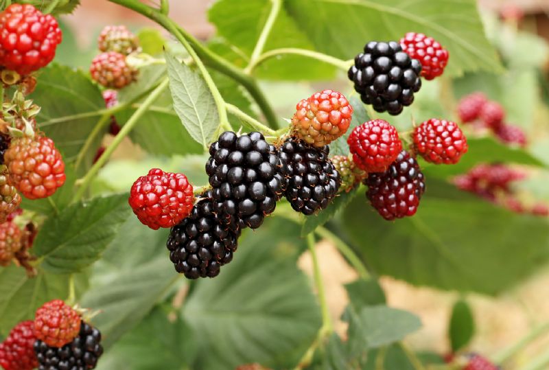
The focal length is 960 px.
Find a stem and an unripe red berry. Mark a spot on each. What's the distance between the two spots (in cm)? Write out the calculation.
Stem: pixel (120, 139), depth ≈ 30.6 cm
Unripe red berry: pixel (161, 198), depth ≈ 24.9 cm
Gap in the image plane ≈ 2.7 cm
Depth gap = 30.6 - 24.9 = 5.7 cm
Distance = √(gap in the image plane² + depth gap²) = √(2.7² + 5.7²) = 6.3 cm
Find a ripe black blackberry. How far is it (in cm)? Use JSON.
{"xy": [244, 178], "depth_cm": 24.4}
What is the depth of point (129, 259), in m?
0.44
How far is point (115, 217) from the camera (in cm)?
29.3
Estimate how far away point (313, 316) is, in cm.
44.9
